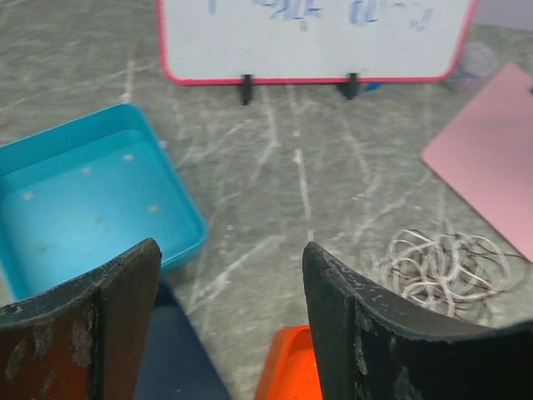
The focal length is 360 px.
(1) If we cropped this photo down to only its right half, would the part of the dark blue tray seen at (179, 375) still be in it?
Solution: no
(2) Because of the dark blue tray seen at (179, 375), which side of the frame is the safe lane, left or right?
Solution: right
